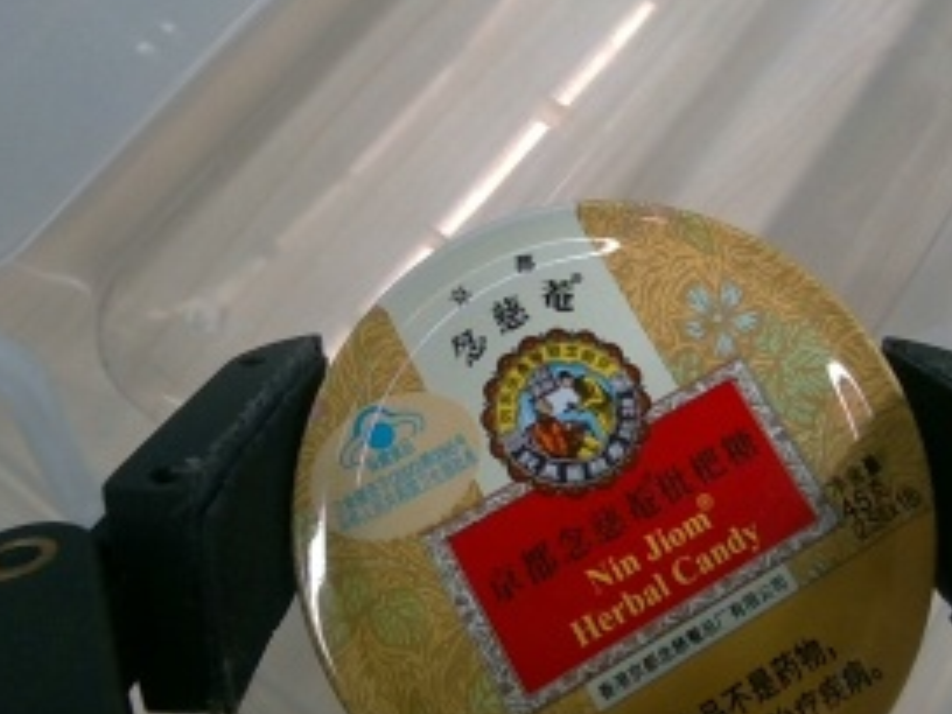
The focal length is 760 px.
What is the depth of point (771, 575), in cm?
7.7
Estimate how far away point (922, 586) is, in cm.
7.8
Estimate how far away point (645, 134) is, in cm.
22.1
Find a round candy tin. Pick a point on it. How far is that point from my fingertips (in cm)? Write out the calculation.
Where the fingertips would meet: pixel (597, 386), depth ≈ 11.4 cm
Round candy tin: pixel (617, 505), depth ≈ 7.7 cm
Ahead = object depth − fingertip depth = 7.7 − 11.4 = -3.7 cm
Right of the fingertips ≈ -0.1 cm
Down from the fingertips ≈ 1.0 cm
Distance = √(ahead² + right² + down²) = √((-3.7)² + (-0.1)² + 1.0²) = 3.8 cm
